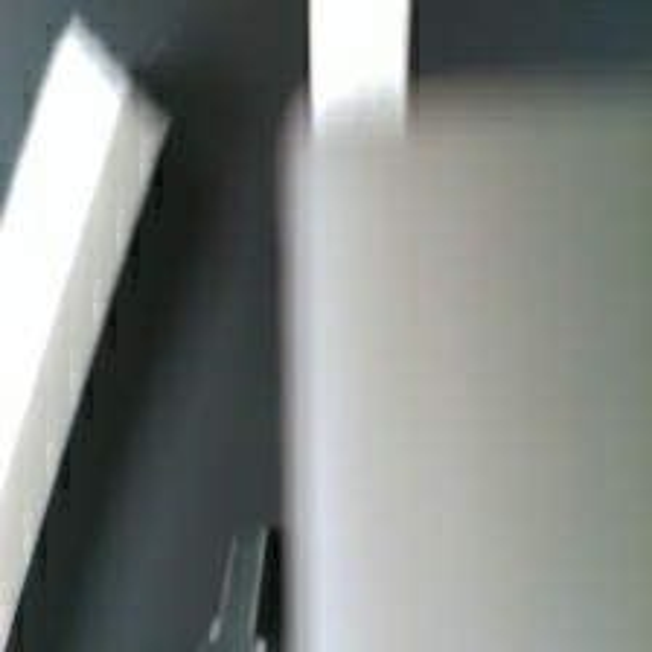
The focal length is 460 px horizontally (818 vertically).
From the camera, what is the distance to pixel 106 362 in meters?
0.16

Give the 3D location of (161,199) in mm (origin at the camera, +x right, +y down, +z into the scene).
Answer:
(-58, -23, 157)

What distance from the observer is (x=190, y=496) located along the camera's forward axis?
159mm

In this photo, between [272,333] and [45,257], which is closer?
[45,257]

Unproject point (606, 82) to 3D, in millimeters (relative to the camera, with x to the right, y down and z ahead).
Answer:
(90, -44, 151)

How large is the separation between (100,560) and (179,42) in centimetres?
10.4

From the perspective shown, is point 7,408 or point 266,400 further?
point 266,400

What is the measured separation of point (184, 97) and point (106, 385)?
0.203 ft

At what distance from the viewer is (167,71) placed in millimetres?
156

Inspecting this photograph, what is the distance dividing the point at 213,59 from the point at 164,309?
2.00 inches

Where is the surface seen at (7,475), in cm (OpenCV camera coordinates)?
(-9.2, 2.5, 13.0)

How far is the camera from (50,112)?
0.13 meters

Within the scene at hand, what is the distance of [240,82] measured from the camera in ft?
0.51

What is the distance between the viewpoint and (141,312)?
0.16m

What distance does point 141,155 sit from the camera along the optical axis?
0.15 metres

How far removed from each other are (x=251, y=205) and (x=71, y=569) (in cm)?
9.5

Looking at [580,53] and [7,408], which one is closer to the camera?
[7,408]

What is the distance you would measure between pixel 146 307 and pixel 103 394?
23mm

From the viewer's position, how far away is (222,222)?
157mm

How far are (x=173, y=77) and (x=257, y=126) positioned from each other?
0.098 feet

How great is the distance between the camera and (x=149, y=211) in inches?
6.19
